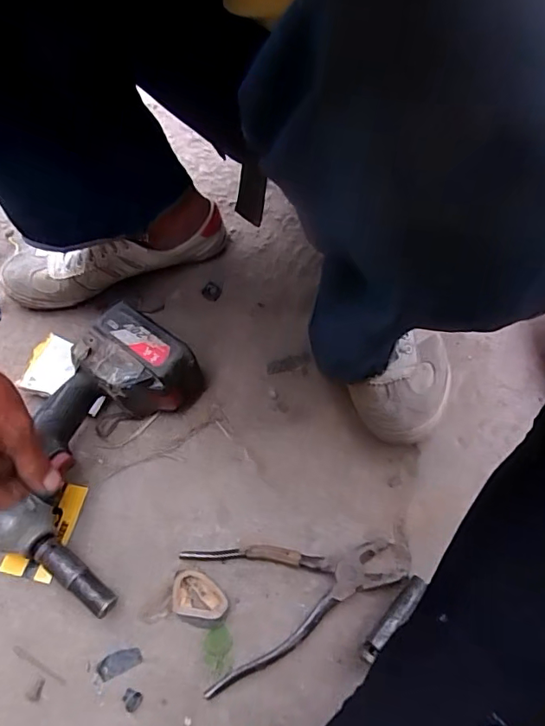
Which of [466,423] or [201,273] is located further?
[201,273]

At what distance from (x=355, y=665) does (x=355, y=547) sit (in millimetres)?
92

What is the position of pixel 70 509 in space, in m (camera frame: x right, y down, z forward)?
(-0.191, 0.139, 0.473)

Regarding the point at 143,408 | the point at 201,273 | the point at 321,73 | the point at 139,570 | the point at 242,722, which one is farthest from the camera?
the point at 201,273

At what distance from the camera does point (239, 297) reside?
60.8 centimetres

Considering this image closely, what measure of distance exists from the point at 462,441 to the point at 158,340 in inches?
12.52

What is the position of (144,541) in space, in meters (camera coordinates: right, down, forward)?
(-0.119, 0.165, 0.460)

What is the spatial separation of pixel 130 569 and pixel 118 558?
0.63 inches

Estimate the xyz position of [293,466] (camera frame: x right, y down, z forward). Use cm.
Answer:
(2.1, 10.3, 49.7)

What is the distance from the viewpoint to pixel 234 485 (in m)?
0.49

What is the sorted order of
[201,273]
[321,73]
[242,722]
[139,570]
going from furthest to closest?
[201,273] > [139,570] > [242,722] > [321,73]

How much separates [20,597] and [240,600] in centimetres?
19.3

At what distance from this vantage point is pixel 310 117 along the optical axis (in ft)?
0.56

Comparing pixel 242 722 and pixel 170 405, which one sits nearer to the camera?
pixel 242 722

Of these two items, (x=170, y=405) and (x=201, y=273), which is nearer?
(x=170, y=405)

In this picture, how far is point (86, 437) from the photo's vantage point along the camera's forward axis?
0.51 m

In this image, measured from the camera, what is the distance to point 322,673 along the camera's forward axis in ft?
1.34

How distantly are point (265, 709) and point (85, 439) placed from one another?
0.955 ft

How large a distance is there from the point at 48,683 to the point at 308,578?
22.7 centimetres

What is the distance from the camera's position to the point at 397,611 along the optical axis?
1.338 ft

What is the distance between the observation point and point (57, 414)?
0.47 meters

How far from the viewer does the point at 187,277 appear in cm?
62.9

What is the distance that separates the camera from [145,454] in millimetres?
502
